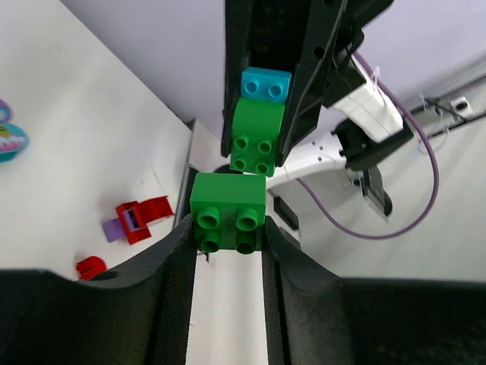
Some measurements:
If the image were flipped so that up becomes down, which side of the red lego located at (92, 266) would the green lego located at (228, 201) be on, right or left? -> right
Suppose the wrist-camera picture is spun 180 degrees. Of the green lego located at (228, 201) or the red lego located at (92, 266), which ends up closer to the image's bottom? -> the green lego
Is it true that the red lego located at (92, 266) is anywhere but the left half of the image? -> no
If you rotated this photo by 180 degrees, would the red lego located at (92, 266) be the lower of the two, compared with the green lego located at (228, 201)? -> no
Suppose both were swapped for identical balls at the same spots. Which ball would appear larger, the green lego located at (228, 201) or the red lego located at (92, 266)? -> the green lego
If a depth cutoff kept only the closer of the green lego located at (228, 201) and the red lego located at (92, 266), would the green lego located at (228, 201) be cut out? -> no
